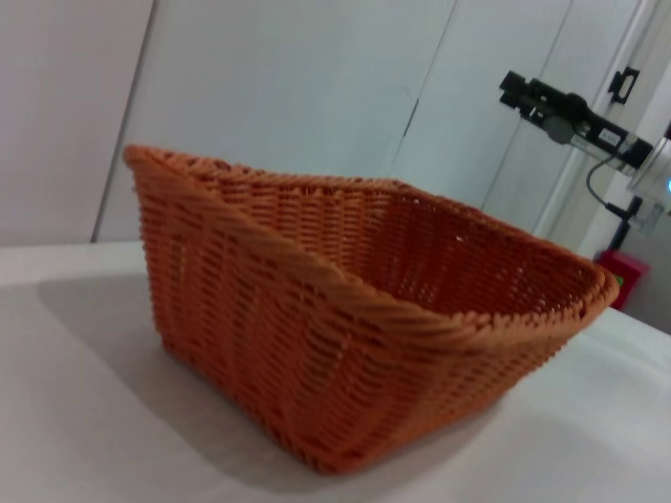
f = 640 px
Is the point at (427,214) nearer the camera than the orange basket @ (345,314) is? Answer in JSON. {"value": false}
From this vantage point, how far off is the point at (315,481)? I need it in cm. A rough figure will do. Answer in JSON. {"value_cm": 31}
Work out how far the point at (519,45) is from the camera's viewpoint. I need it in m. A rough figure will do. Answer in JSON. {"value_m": 0.87}
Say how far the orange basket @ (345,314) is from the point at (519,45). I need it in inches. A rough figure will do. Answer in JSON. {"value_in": 28}
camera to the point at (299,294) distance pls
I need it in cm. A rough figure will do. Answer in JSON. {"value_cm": 28}
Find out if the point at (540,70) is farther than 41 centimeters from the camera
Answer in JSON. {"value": true}
